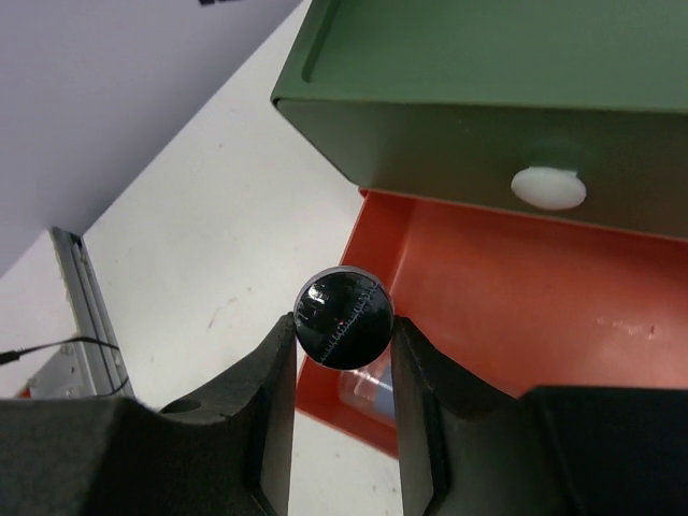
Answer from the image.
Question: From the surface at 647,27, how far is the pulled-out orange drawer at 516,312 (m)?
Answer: 0.149

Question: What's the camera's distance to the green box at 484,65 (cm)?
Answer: 11.6

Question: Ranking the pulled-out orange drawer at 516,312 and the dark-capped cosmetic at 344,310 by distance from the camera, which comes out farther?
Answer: pulled-out orange drawer

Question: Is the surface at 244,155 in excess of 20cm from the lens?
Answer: yes

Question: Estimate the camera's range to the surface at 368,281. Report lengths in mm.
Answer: 128

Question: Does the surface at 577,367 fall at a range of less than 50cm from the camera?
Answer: yes

